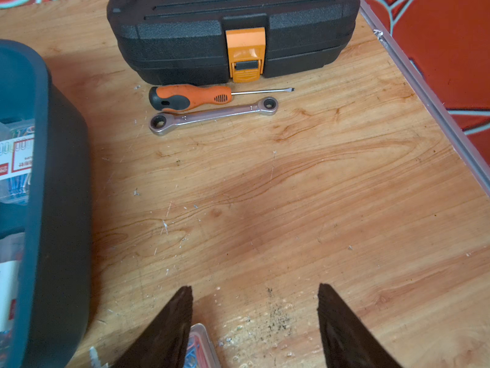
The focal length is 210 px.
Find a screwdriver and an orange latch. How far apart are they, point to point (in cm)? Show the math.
Screwdriver: at (179, 97), depth: about 21.1 cm
Orange latch: at (247, 41), depth: about 19.3 cm
Offset across the image: about 8.2 cm
Depth offset = 21.1 - 19.3 = 1.8 cm
Straight-line distance = sqrt(offset across the image^2 + depth offset^2) = sqrt(8.2^2 + 1.8^2) = 8.4 cm
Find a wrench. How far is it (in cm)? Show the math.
Location: (165, 121)
Edges: (149, 126), (277, 102)
Apparent span = sqrt((277 - 149)^2 + (126 - 102)^2) = 130 px
Real span: about 14.0 cm
Distance = focal length * real span / apparent span = 210 * 14.0 / 130 = 22.6 cm
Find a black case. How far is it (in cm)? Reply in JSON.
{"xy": [169, 33], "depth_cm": 18.2}
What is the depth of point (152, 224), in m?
0.191
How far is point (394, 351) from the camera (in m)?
0.163
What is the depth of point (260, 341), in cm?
16.3
